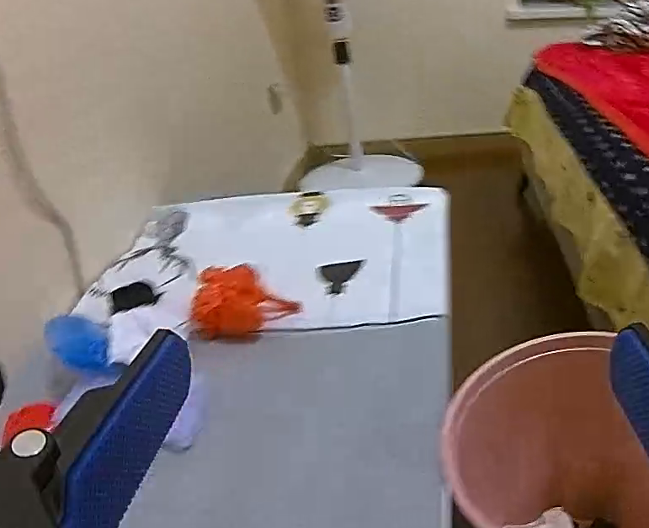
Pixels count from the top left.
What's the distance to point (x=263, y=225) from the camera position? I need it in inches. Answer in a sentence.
Measured from the camera, point (x=263, y=225) is 29.9 inches away.

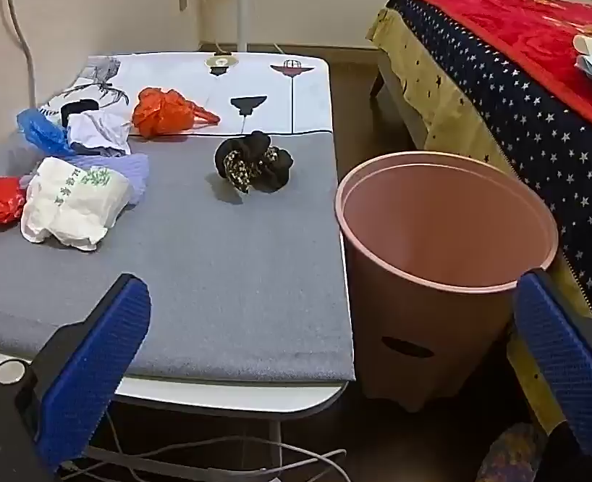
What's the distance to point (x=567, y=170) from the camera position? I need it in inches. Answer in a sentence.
Measured from the camera, point (x=567, y=170) is 15.9 inches away.

